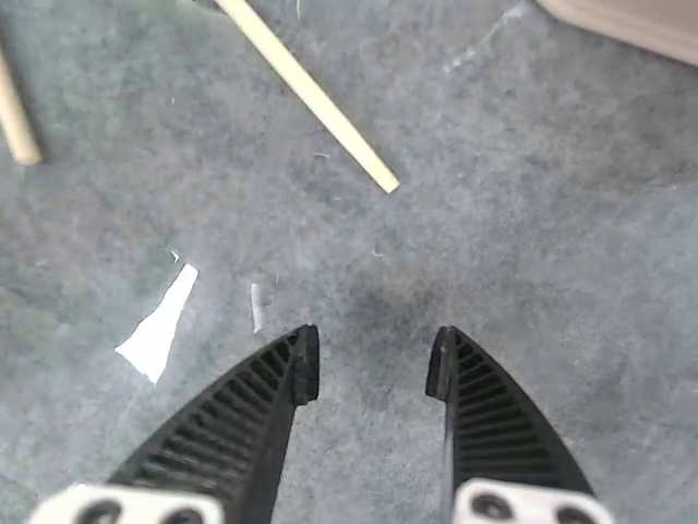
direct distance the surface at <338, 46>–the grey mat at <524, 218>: 2.7 in
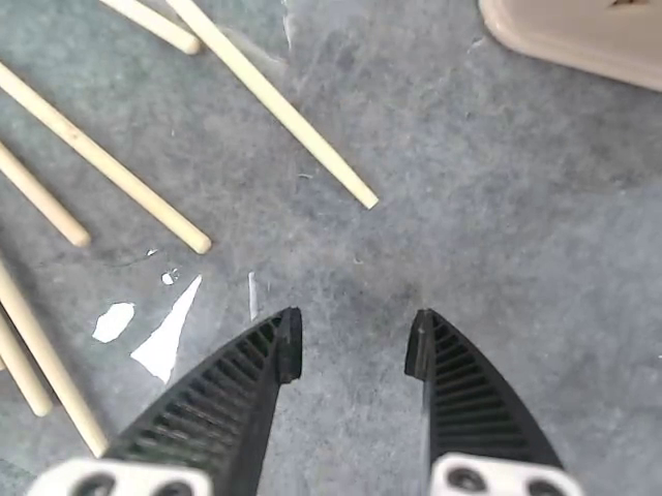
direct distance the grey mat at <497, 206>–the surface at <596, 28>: 2.1 in
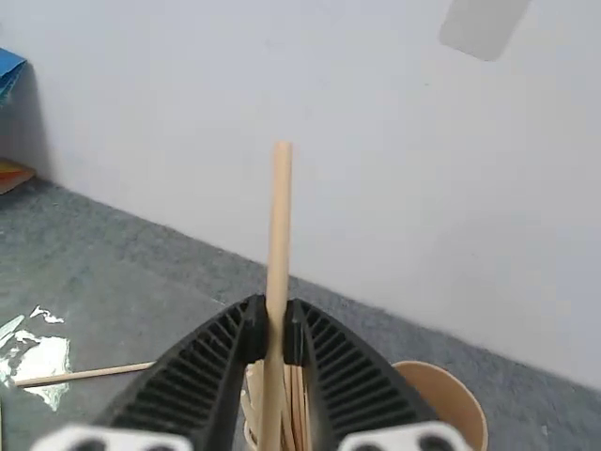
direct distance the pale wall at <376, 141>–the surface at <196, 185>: 9.5 in
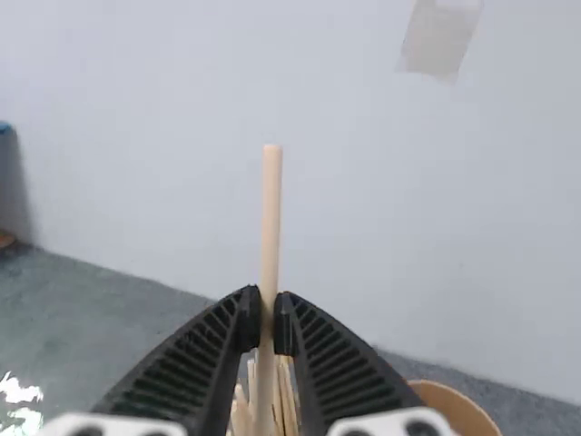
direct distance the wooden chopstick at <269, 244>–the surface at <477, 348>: 17.6 in
